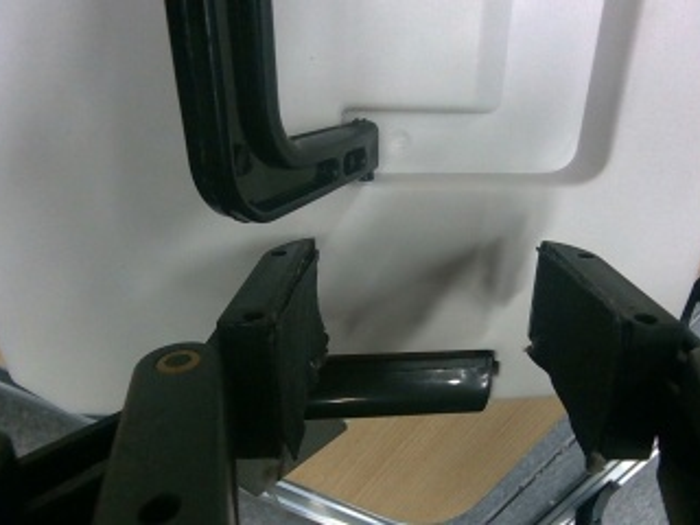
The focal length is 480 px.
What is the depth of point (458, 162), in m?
0.105
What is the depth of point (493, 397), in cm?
12.2
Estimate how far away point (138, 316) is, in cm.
9.6
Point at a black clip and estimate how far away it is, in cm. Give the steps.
Position in the image: (401, 383)
Endpoints: (401, 352), (403, 414)
Size in pixels = sqrt((403 - 401)^2 + (414 - 352)^2) = 62 px
True size ≈ 1.7 cm
Depth = focal length * true size / size in pixels = 480 * 1.7 / 62 = 13.2 cm
